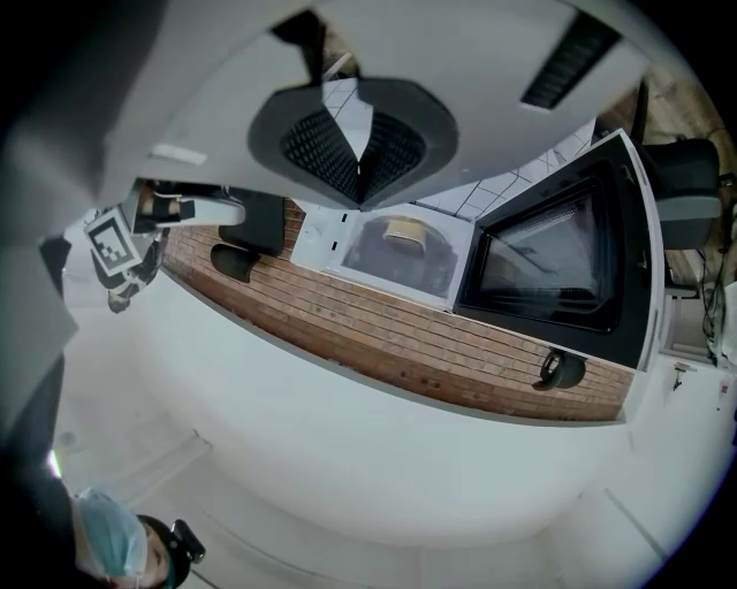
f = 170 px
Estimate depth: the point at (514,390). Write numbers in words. Seventy-four centimetres.
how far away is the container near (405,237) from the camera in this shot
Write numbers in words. Forty-three centimetres.
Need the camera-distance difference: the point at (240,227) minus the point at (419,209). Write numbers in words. Forty-five centimetres.
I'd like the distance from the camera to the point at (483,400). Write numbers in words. Seventy-seven centimetres.
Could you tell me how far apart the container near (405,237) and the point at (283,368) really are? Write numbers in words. Eighty-two centimetres.
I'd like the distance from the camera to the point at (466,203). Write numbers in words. Thirty-four centimetres.
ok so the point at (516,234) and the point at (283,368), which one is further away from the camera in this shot The point at (283,368).
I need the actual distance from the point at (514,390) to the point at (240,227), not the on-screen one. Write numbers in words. One hundred eighty-six centimetres.
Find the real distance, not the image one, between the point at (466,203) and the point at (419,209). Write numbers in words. Twelve centimetres.
